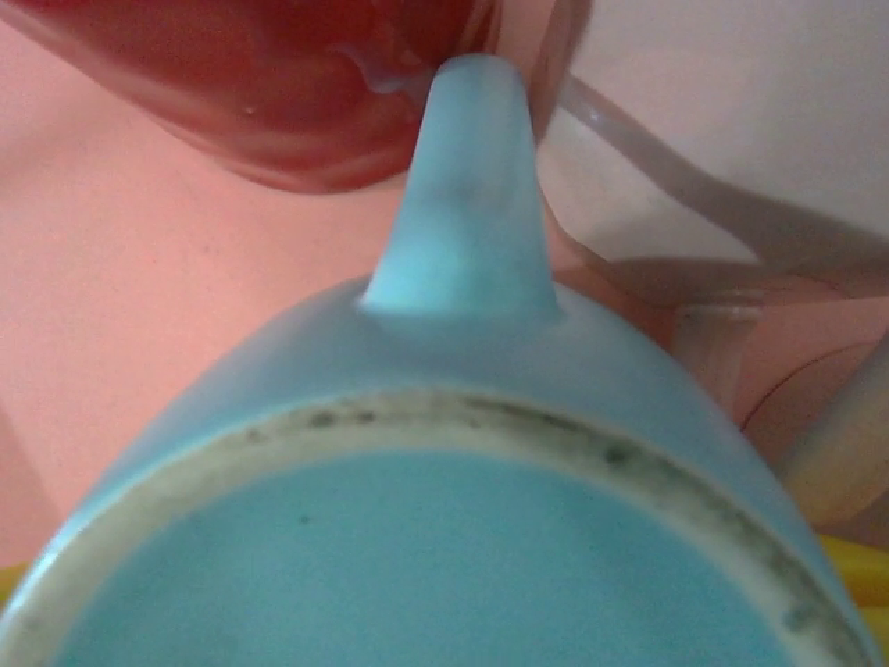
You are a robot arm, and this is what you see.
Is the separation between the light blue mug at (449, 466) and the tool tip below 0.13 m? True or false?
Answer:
true
